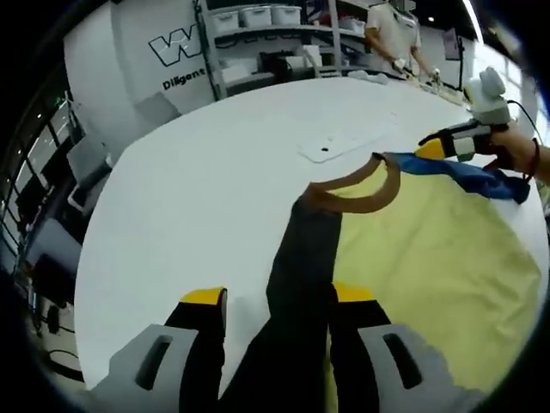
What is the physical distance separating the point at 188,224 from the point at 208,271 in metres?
0.071

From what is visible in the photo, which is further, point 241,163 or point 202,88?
point 202,88

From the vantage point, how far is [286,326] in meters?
0.112

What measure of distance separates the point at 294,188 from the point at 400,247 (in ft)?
0.442

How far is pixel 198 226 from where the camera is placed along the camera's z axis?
19.3 centimetres

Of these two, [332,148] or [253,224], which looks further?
[332,148]

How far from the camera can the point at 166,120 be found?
1268 millimetres

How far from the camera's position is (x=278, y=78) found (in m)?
1.605

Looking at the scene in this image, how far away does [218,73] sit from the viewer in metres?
1.293

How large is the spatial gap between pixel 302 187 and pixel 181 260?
15.8 centimetres

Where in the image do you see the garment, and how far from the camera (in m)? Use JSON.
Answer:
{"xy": [430, 258], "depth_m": 0.124}

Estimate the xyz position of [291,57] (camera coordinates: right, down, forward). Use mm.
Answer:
(152, -1707, 1575)

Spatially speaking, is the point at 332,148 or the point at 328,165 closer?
the point at 328,165

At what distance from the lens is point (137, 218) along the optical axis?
0.219m

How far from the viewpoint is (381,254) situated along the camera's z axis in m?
0.141

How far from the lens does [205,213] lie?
0.206 meters

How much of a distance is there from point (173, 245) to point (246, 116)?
36.7cm

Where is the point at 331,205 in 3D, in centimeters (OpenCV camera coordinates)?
(5.4, -0.1, 18.3)

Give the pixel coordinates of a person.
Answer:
[391, 30]
